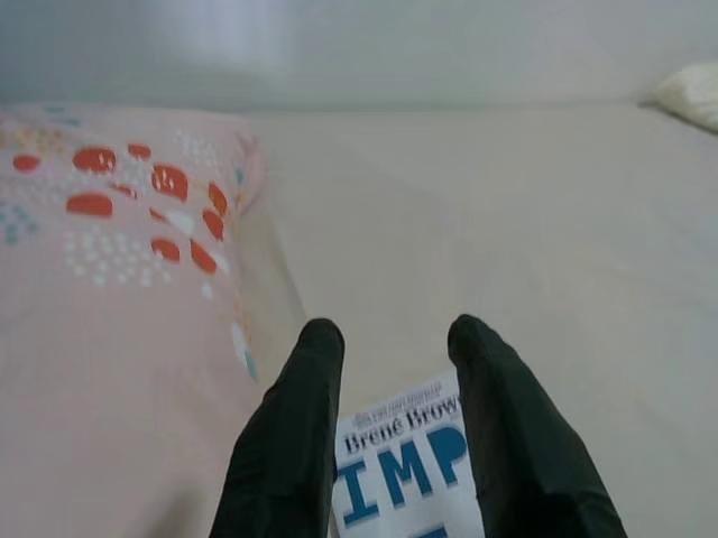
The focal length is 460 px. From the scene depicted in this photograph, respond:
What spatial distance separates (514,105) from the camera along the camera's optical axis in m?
0.870

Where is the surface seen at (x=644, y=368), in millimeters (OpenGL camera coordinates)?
(249, -88, -402)

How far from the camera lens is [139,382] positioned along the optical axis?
8.91 inches

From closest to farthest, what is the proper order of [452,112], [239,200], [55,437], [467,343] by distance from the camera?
[467,343], [55,437], [239,200], [452,112]

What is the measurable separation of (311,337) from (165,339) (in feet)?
0.623

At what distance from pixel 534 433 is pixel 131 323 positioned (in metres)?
0.239

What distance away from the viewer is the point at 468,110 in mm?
841

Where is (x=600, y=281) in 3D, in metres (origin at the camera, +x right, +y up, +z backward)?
(0.254, -0.014, -0.487)

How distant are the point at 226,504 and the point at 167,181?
35.5cm

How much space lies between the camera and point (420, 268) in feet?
1.600

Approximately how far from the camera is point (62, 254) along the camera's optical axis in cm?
26.5

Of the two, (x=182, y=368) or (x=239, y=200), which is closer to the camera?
(x=182, y=368)

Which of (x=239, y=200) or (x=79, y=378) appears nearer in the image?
(x=79, y=378)

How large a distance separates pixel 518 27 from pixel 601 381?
69.1 centimetres

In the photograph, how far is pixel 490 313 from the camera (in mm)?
444

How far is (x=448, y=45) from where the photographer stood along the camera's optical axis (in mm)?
811

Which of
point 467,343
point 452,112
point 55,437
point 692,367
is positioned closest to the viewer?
point 467,343

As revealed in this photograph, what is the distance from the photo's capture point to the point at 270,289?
450mm

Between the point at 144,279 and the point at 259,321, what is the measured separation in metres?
0.151

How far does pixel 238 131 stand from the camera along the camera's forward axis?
53.1 cm

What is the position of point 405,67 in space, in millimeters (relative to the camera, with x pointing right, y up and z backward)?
(76, 360, -815)

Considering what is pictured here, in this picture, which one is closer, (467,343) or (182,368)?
(467,343)

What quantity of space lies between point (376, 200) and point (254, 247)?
0.563 feet
